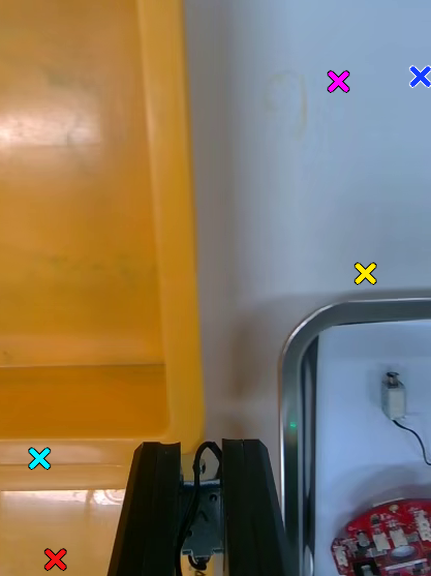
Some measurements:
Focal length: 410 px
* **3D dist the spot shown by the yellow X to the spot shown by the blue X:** 11 cm
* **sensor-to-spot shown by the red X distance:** 30 cm
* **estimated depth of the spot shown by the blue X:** 21 cm
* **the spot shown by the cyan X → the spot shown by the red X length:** 16 cm
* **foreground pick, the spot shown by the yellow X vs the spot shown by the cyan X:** the spot shown by the cyan X
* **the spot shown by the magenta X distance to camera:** 21 cm
